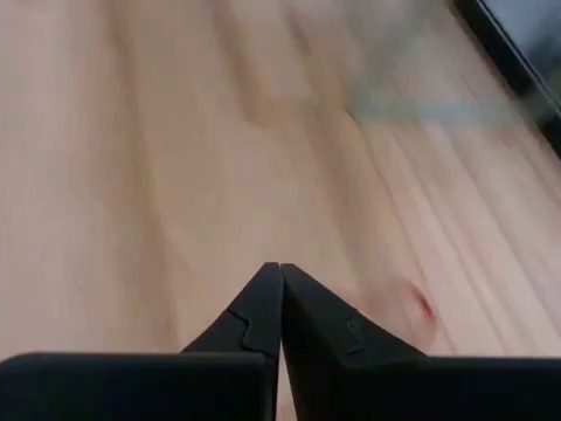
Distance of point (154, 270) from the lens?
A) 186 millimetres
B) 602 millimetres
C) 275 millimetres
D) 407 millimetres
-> A) 186 millimetres
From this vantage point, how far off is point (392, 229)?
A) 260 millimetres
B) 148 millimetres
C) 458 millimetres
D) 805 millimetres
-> A) 260 millimetres
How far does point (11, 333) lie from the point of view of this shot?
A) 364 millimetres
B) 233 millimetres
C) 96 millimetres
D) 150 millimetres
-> D) 150 millimetres
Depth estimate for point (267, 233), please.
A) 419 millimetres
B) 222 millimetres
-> B) 222 millimetres
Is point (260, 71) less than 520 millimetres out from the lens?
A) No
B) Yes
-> B) Yes
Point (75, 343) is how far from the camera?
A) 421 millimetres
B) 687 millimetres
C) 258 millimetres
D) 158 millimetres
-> D) 158 millimetres
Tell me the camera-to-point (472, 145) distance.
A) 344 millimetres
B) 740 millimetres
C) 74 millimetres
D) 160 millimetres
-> A) 344 millimetres
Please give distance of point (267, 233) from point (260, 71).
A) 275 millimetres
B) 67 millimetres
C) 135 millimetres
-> C) 135 millimetres
